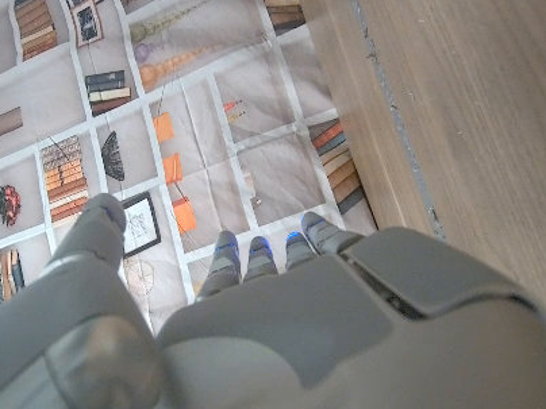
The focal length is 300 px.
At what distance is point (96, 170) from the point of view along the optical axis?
638 mm

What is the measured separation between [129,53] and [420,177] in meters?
0.659

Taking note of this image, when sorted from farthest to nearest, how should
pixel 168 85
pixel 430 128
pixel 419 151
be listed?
1. pixel 168 85
2. pixel 419 151
3. pixel 430 128

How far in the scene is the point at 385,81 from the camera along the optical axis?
1.087ft

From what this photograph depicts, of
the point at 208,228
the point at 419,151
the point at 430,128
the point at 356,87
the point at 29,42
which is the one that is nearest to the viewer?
the point at 430,128

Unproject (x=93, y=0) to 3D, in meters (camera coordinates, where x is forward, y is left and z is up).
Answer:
(0.698, 0.437, 0.457)

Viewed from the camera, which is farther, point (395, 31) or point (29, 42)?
point (29, 42)

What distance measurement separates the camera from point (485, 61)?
0.612ft

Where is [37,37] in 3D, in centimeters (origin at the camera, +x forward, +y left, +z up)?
(70.7, 59.4, 38.8)

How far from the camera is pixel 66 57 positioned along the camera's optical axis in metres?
0.686

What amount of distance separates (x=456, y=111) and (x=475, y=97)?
22 mm

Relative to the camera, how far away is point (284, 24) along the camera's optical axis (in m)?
0.633

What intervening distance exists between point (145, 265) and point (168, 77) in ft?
1.234

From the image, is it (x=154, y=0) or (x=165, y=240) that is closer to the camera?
(x=165, y=240)

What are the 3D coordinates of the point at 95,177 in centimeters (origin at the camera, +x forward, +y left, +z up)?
(63.6, 39.6, 5.5)

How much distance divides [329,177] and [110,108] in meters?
0.504

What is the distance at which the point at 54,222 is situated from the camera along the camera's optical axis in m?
0.634

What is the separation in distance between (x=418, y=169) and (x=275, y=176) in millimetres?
300

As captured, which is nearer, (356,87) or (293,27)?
(356,87)

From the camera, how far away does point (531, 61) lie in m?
0.159

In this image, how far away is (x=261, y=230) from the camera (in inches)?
22.41

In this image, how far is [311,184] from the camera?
0.573 meters

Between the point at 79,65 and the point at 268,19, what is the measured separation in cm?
45.5
